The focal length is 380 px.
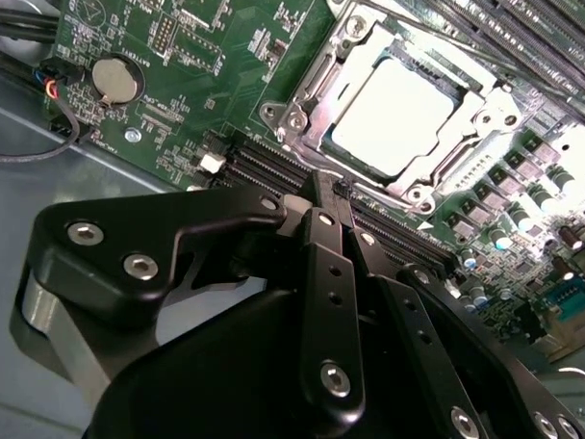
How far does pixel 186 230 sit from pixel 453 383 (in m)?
0.063

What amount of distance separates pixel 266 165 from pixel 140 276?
0.127 meters

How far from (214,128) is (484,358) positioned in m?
0.147

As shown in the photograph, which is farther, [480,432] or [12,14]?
[12,14]

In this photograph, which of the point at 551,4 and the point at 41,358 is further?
the point at 551,4

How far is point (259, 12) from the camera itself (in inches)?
6.04

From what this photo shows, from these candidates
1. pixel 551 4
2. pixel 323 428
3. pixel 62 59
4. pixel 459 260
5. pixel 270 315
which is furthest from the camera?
pixel 459 260

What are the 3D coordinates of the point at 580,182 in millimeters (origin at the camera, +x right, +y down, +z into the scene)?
(142, -18, 184)

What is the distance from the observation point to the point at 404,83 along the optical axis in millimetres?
155

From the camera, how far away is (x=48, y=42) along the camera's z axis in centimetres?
17.8

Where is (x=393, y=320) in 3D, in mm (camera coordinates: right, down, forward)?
(23, 23, 87)

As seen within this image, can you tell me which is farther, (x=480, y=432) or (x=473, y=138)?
(x=473, y=138)

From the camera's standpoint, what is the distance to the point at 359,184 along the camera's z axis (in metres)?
0.191

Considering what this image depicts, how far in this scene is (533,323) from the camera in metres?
0.222

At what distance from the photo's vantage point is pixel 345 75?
0.518ft

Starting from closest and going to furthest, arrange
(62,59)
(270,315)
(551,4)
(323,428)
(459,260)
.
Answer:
(323,428), (270,315), (551,4), (62,59), (459,260)

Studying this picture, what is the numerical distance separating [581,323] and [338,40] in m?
0.205

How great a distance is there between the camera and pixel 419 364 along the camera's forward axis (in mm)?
74

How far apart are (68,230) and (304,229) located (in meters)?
0.060

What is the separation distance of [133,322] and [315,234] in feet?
0.178

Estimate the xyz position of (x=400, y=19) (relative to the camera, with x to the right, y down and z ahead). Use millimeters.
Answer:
(40, -74, 139)

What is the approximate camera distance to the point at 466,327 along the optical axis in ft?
0.331

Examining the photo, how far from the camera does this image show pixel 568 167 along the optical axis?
18.1 cm
